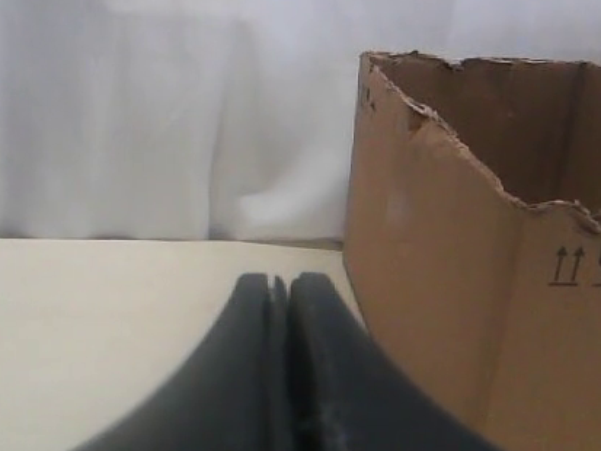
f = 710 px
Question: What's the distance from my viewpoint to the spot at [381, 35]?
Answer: around 61.1 centimeters

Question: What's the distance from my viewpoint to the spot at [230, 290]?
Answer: around 60.8 centimeters

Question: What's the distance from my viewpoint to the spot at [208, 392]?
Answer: around 7.9 centimeters

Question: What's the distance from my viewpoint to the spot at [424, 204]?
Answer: around 42.2 centimeters

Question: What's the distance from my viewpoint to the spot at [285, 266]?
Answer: around 65.1 centimeters

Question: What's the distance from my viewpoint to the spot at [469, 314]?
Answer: around 35.5 centimeters

